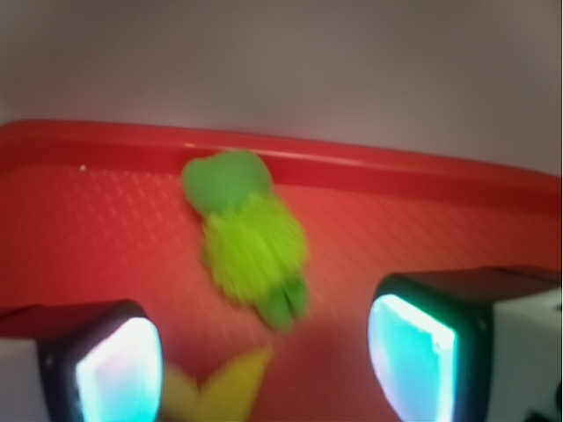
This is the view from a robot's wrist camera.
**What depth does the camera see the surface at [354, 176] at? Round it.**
17 centimeters

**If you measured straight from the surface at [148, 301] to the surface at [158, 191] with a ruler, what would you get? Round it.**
6 centimeters

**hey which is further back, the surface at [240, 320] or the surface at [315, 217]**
the surface at [315, 217]

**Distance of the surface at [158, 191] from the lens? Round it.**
16 centimeters

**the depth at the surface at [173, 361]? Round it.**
13 centimeters

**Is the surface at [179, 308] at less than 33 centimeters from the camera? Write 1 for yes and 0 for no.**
1

